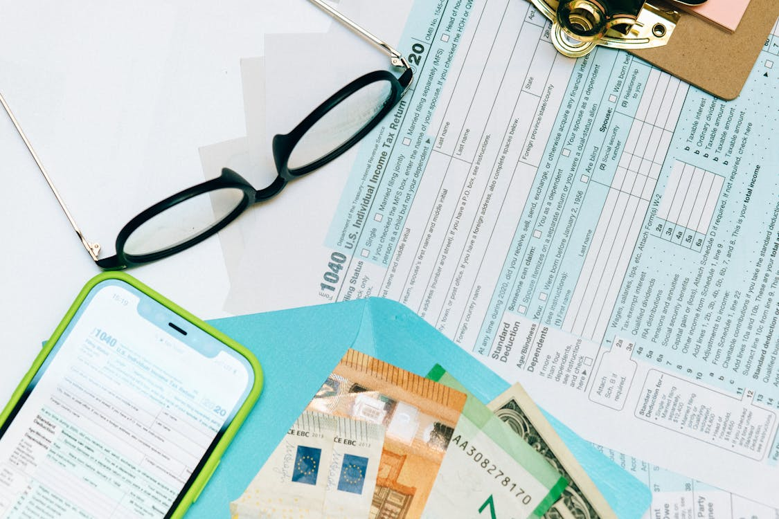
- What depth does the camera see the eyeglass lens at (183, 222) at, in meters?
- 0.412 m
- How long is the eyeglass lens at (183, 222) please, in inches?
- 2.0 in
